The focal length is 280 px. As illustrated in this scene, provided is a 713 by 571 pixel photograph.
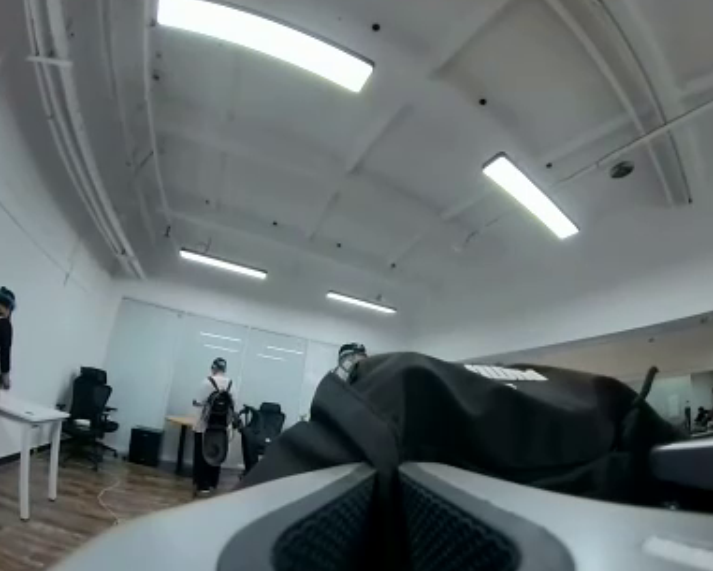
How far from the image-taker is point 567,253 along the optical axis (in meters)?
3.356

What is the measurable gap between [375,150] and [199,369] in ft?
13.586

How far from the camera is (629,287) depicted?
2451mm

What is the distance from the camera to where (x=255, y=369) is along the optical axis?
468.4cm

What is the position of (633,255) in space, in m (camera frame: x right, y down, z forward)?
(3.286, -0.485, 2.493)

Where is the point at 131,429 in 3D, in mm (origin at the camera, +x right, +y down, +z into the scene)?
(-3256, 1907, 3157)

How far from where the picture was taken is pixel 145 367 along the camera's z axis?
3.823 m

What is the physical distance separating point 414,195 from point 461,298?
2.431m

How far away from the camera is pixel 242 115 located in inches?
108.83

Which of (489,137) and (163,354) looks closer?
(489,137)

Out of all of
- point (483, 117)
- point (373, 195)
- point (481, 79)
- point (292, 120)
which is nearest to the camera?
point (481, 79)

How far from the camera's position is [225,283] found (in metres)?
4.921

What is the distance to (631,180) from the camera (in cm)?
227.9

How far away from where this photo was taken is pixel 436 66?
2.037 m

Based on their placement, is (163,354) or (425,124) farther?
(163,354)

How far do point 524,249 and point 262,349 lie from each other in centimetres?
477.0

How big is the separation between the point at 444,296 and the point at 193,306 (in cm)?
471.3

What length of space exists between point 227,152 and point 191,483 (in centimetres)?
402.6

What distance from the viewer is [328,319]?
5.678 m

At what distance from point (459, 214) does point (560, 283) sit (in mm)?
1732

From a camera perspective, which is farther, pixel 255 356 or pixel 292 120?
pixel 255 356

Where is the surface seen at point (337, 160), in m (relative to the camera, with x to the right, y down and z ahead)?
(-0.234, -1.480, 3.257)

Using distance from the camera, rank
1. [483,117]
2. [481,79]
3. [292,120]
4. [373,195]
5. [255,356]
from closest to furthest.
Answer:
[481,79], [483,117], [292,120], [373,195], [255,356]
